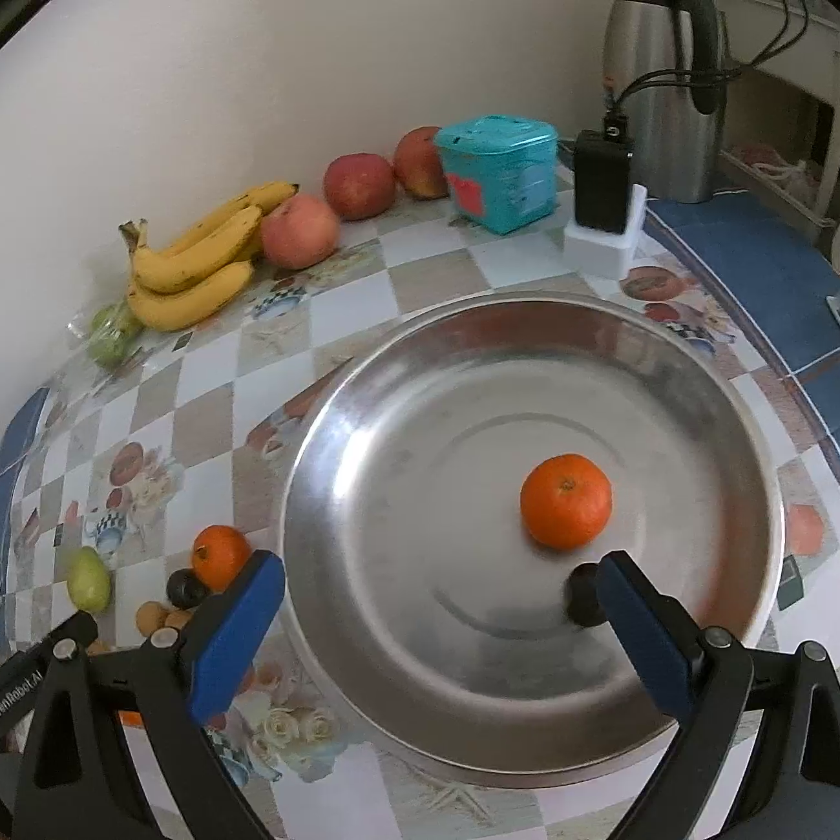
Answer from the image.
Prompt: Identify whichever of the teal box and the dark round fruit at (186,590) lies farther from the camera.
Options: the teal box | the dark round fruit
Response: the teal box

Prompt: From where this photo was taken, how far away is the orange at (567,497)?
Options: 8.6 inches | 5.9 inches | 4.0 inches
Response: 5.9 inches

Prompt: Would you say the orange at (567,497) is wider than 0.8 inches?
Options: No | Yes
Response: Yes

Prompt: I need the actual distance from the dark round fruit at (186,590) to the orange at (567,497), not the on-screen one.
Options: 4.8 inches | 8.0 inches
Response: 8.0 inches

